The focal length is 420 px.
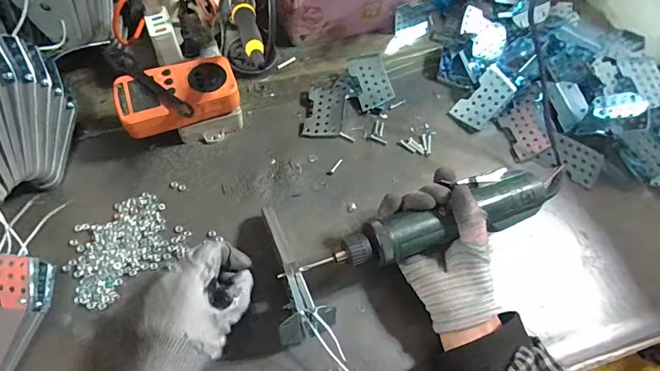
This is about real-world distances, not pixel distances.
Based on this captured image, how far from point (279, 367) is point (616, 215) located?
431 mm

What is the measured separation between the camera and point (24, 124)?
37.9 cm

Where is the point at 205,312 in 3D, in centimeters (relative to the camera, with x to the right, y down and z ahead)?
(-9.9, 10.1, 32.5)

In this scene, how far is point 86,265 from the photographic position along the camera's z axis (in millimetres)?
404

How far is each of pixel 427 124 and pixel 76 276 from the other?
0.435m

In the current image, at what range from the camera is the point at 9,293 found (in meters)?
0.339

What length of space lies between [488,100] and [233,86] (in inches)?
12.61

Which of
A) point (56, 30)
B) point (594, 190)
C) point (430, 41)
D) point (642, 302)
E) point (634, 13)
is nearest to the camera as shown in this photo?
point (56, 30)

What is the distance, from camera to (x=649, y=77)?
22.67 inches

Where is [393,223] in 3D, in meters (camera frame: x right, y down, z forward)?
(0.056, 0.035, 0.387)

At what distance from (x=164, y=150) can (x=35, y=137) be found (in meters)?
0.130

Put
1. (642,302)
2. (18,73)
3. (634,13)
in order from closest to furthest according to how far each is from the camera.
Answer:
(18,73), (642,302), (634,13)

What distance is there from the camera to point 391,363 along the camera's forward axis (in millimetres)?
402

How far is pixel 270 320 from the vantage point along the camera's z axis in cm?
41.2

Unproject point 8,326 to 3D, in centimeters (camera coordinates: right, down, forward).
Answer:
(-27.5, 12.1, 33.7)

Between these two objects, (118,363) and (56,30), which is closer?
(118,363)

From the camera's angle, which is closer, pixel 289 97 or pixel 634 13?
pixel 289 97

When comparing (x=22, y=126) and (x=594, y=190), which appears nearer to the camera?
(x=22, y=126)

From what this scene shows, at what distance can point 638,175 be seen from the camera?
0.554m

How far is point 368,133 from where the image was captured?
0.530 m

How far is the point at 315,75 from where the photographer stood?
22.55 inches

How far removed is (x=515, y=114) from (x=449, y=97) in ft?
0.280

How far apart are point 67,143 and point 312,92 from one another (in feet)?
0.974
